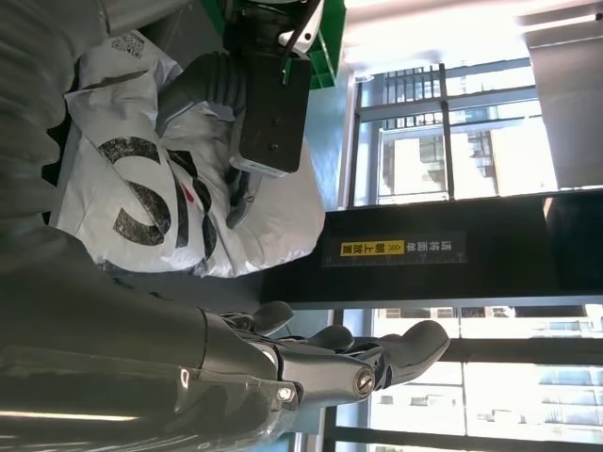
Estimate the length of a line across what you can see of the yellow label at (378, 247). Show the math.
Actual span ≈ 8.9 cm
Opposite edges: (341, 249), (404, 247)
Span in the image = √((404 − 341)² + (249 − 247)²) = 63 px
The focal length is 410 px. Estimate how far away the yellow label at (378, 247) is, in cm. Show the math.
Depth = focal length × actual span ÷ span in the image = 410 × 8.9 ÷ 63 = 57.9 cm
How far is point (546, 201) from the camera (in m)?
0.535
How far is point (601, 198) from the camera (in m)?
0.519
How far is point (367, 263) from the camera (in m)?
0.561
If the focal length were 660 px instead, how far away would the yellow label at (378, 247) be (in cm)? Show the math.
Depth = focal length × actual span ÷ span in the image = 660 × 8.9 ÷ 63 = 93.2 cm
